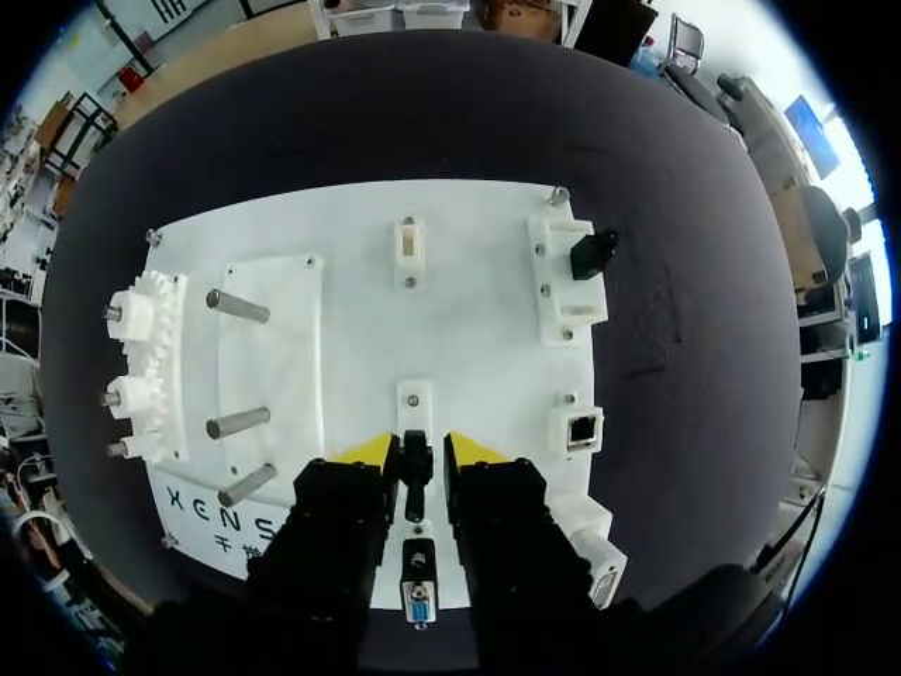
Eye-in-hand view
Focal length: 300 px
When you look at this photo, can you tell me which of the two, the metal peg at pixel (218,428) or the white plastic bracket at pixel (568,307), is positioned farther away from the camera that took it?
The white plastic bracket.
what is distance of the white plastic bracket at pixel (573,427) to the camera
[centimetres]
12.1 cm or so.
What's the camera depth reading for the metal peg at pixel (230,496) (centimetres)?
About 8.2 cm from the camera.
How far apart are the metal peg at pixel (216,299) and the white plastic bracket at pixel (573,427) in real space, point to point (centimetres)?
Just about 16.0 cm.
